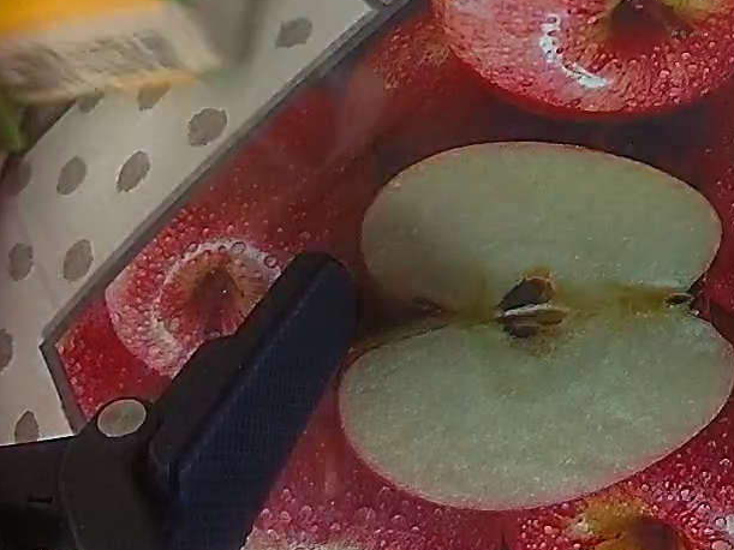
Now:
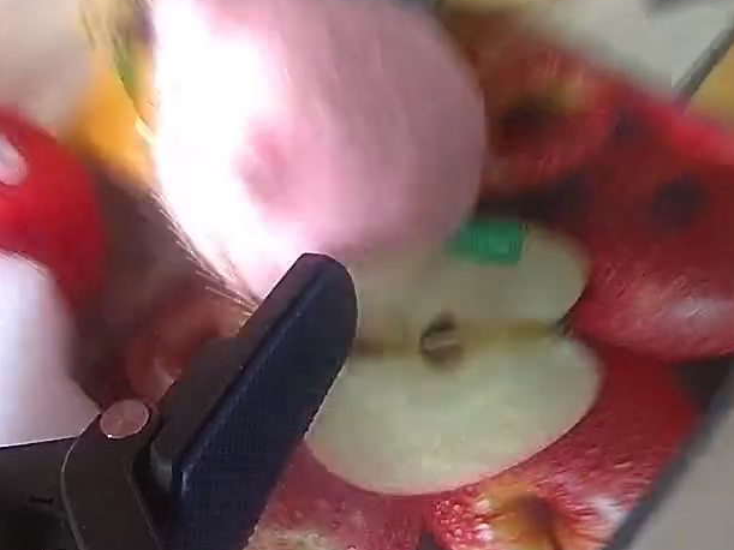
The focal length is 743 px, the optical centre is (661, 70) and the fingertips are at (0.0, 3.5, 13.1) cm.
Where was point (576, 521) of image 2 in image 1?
[700, 549]
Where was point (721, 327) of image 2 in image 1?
out of view
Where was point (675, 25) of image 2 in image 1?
out of view
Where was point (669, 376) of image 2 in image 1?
out of view
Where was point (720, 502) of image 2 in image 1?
out of view
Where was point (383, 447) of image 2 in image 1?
[452, 446]
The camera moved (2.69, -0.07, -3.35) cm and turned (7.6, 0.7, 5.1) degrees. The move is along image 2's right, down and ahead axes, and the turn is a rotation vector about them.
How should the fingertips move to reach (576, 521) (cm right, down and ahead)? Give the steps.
Same point in image 1: (700, 549)
Lens distortion: significant, but it mostly cancels in the depth
With the camera's turn undone = (700, 549) rotated by (-7.6, -0.7, -5.1) degrees = (746, 696)
Shift in y = 696 - 521 = 175 px
Pixels from centre = 696 - 70 = 626 px
Depth = (focal length * move down - pixels from centre * move ahead) / shift = (743 * (-0.07) - 626 * (-3.35)) / 175 = (-52.01 - (-2097.1)) / 175 = 2045.09 / 175 = 11.7 cm
Right of the camera ~ -1.6 cm
Down from the camera ~ 8.2 cm
Offset = (right, down, depth) - fingertips = (-1.6, 8.2, 11.7) - (0.0, 3.5, 13.1) = (-1.6, 4.7, -1.4) cm
Would the fingertips close on that exact spot? no
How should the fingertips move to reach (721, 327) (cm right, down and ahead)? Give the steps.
Same point in image 1: out of view, so can't triangulate
Depth ~ 14.3 cm
Right of the camera ~ 1.2 cm
Down from the camera ~ 5.2 cm
Offset = (right, down, depth) - fingertips = (1.2, 5.2, 14.3) - (0.0, 3.5, 13.1) = (1.2, 1.7, 1.2) cm
Would the fingertips close on that exact spot? no
